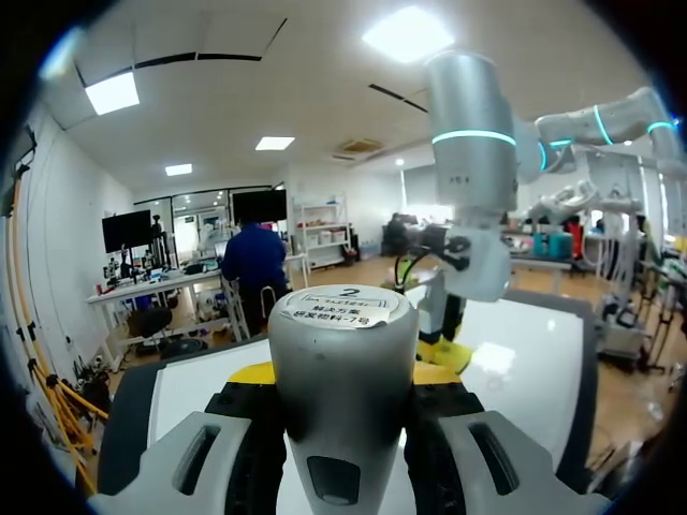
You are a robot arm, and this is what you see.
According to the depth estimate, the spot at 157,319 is 1.0 meters from the camera.
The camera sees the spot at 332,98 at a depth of 2.3 meters.
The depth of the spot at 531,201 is 3.5 meters.
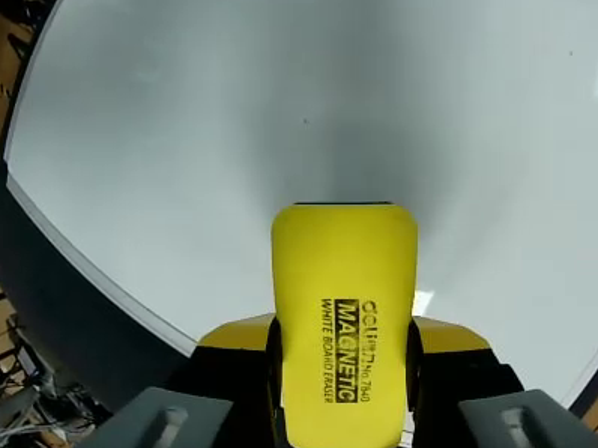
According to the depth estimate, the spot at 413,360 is 0.1 meters from the camera.
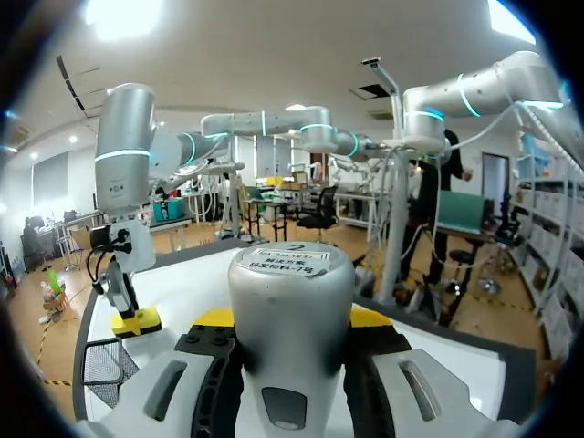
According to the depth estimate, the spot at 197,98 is 2.6 meters from the camera.
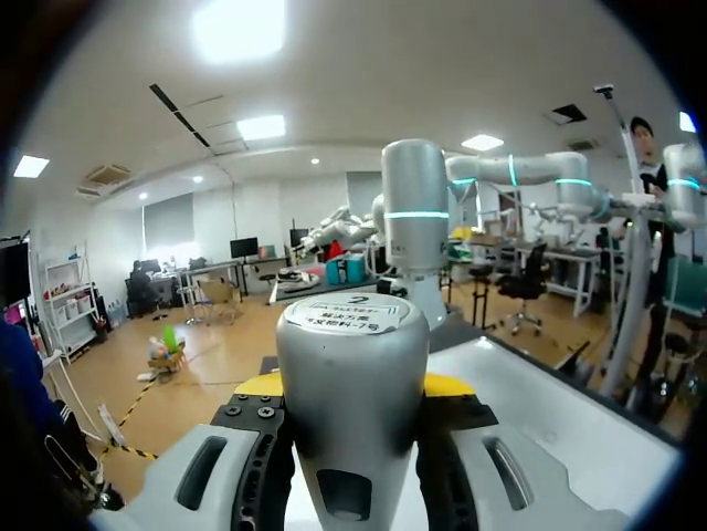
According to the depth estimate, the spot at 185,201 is 3.8 meters from the camera.
